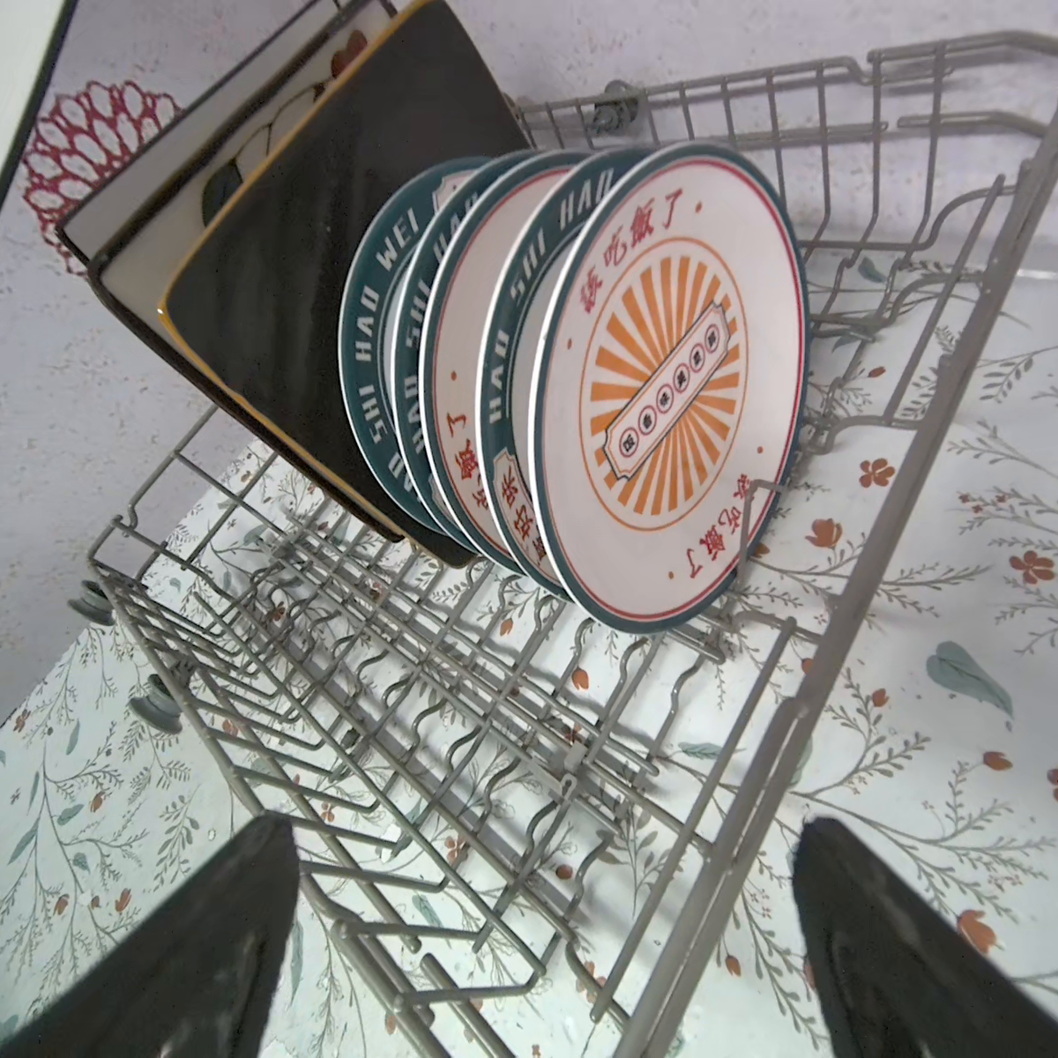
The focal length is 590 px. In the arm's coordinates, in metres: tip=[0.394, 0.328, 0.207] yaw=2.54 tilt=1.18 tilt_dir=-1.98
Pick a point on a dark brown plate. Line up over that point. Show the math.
Dark brown plate: at (294, 276)
Going straight down, the gripper lands at: (680, 918)
Gap right in the image ≈ -0.117 m
Gap up in the image ≈ 0.225 m
Image right, in the arm's axes = (cos(yaw), sin(yaw)) = (cos(2.54), sin(2.54)) = (-0.824, 0.566)
Image up, in the arm's axes = (-sin(yaw), cos(yaw)) = (-0.566, -0.824)
Move = gap right * image right + gap up * image up = -0.117 * (-0.824, 0.566) + 0.225 * (-0.566, -0.824) = (-0.031, -0.252) m
Target = tip + move = (0.394, 0.328) + (-0.031, -0.252) = (0.363, 0.076) m
Length of the move = sqrt((-0.031)^2 + (-0.252)^2) = 0.254 m
Lined up already (within 0.02 m)? 0.254 >= 0.02, so no
